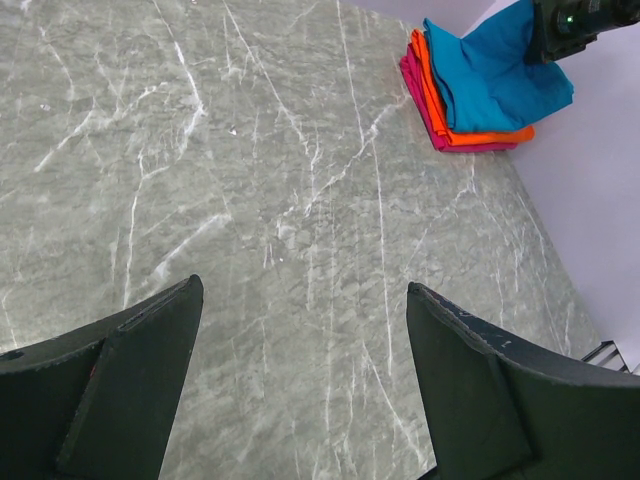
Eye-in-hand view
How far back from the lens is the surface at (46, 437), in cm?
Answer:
Approx. 6.6 cm
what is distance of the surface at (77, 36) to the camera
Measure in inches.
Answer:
Approx. 15.3 in
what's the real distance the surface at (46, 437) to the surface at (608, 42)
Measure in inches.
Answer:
Approx. 35.0 in
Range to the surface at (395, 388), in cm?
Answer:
Approx. 42.6 cm
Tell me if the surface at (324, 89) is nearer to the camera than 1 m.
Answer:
Yes
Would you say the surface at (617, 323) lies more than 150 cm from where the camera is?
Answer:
No
